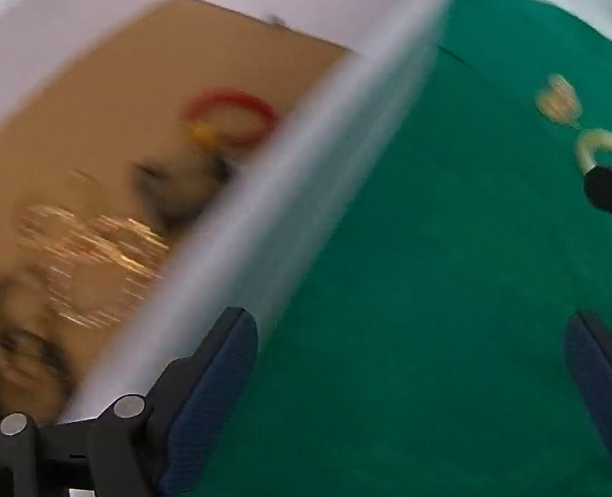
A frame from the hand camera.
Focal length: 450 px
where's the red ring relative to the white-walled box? The red ring is inside the white-walled box, on its brown bottom.
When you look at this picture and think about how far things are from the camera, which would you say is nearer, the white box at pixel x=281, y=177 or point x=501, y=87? The white box at pixel x=281, y=177
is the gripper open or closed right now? open
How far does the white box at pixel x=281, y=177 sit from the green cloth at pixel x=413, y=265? Around 126 millimeters
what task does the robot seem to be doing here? probably sorting or moving small jewelry-like items
